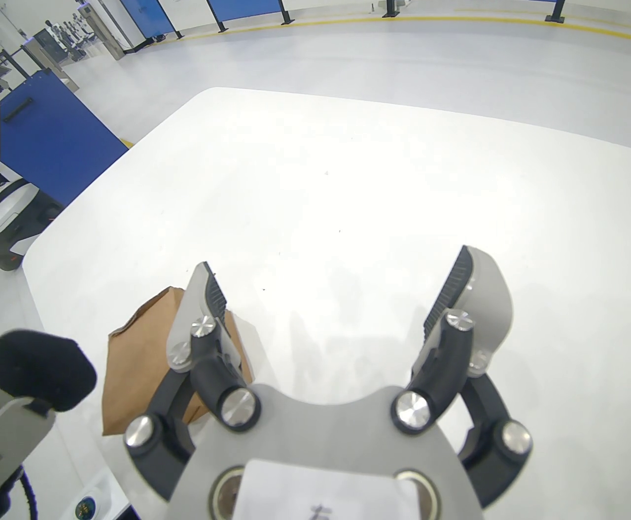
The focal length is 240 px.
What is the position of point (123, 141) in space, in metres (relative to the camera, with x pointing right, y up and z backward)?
(-2.089, 1.105, -2.237)

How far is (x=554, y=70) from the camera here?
1.405 meters

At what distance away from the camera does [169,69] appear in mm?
3193

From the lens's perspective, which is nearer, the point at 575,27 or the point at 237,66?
the point at 575,27

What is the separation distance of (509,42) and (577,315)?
8.148 ft

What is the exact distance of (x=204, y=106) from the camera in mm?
561

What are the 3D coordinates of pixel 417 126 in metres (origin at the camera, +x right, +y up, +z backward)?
(0.138, 0.187, -0.359)

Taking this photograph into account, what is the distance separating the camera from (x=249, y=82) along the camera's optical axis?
2263mm

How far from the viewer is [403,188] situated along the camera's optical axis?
30.3 centimetres

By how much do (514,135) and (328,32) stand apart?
10.406ft

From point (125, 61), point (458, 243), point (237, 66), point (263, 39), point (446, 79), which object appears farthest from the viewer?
point (125, 61)

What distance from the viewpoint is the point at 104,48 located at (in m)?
4.433

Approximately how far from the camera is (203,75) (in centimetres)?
271.0

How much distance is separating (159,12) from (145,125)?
141.60 inches

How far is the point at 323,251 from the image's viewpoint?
278 millimetres

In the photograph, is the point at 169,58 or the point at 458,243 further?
the point at 169,58

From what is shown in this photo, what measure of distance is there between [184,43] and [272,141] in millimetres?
5431

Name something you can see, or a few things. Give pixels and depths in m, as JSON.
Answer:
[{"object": "carton", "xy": [138, 354], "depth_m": 0.172}]
